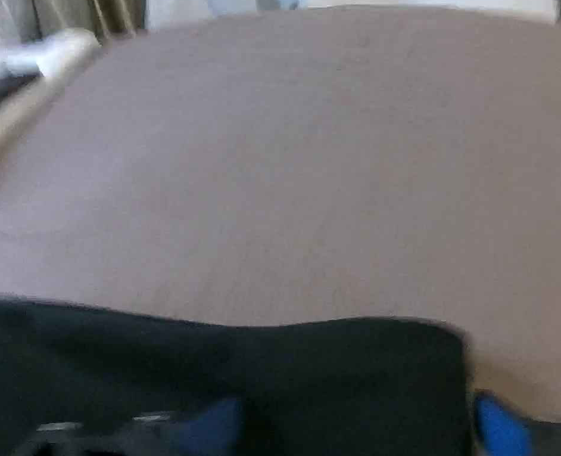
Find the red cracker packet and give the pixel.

red cracker packet not visible

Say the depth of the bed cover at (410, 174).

26 cm

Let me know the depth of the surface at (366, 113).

33 cm

